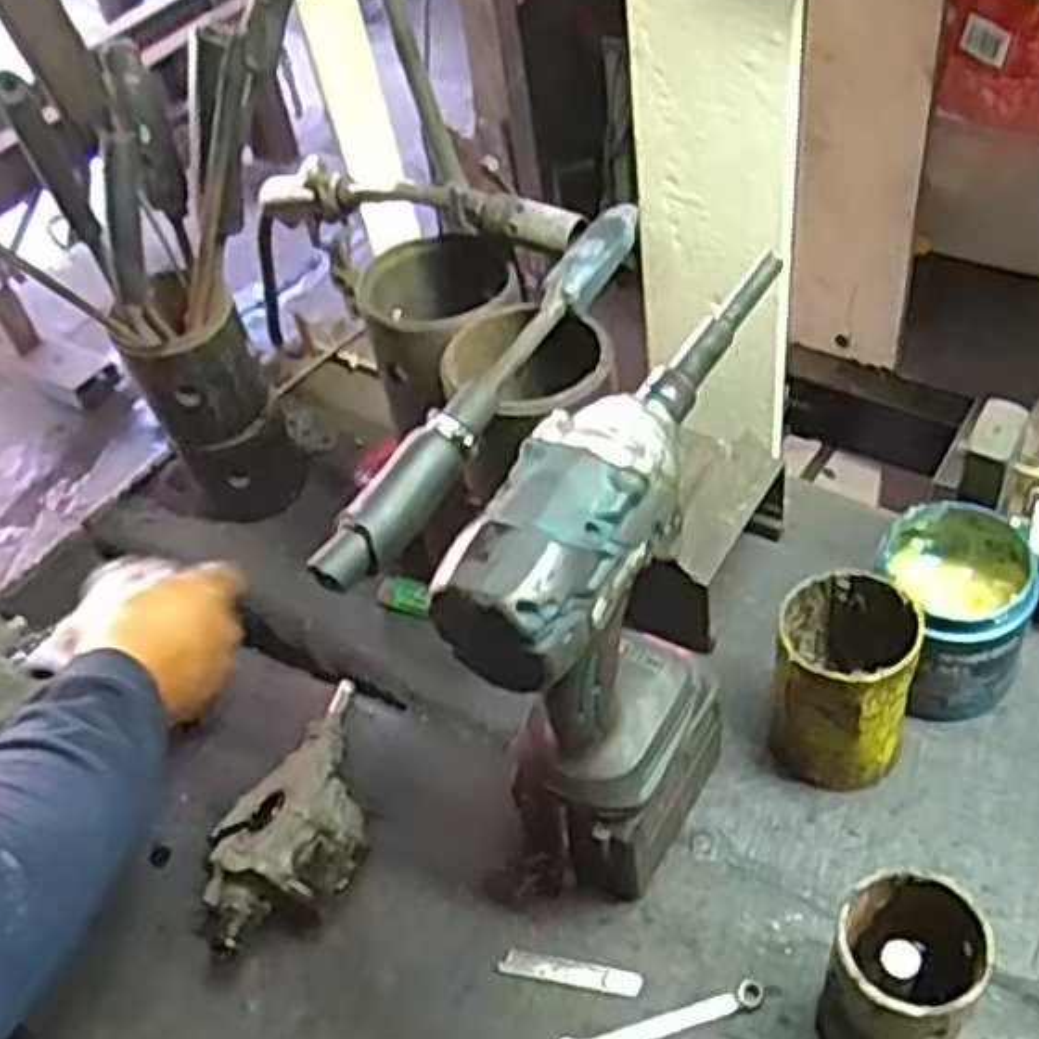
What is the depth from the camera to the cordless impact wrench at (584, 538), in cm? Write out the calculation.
Edges: (707, 316), (629, 902)
True size parallel to the image plane ≈ 30.0 cm
Size in the image = sqrt((707 - 629)^2 + (902 - 316)^2) = 591 px
Focal length ≈ 1120 px
Depth = focal length * true size / size in the image = 1120 * 30.0 / 591 = 56.9 cm
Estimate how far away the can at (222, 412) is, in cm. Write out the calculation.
Edges: (178, 342), (261, 521)
True size parallel to the image plane ≈ 13.8 cm
Size in the image = sqrt((261 - 178)^2 + (521 - 342)^2) = 197 px
Depth = focal length * true size / size in the image = 1120 * 13.8 / 197 = 78.5 cm
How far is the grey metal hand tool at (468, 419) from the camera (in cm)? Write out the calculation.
Edges: (638, 213), (326, 587)
True size parallel to the image plane ≈ 23.9 cm
Size in the image = sqrt((638 - 326)^2 + (587 - 213)^2) = 487 px
Depth = focal length * true size / size in the image = 1120 * 23.9 / 487 = 55.0 cm
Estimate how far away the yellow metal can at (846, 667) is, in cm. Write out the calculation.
Edges: (863, 569), (819, 788)
True size parallel to the image plane ≈ 12.7 cm
Size in the image = sqrt((863 - 819)^2 + (788 - 569)^2) = 223 px
Depth = focal length * true size / size in the image = 1120 * 12.7 / 223 = 63.8 cm
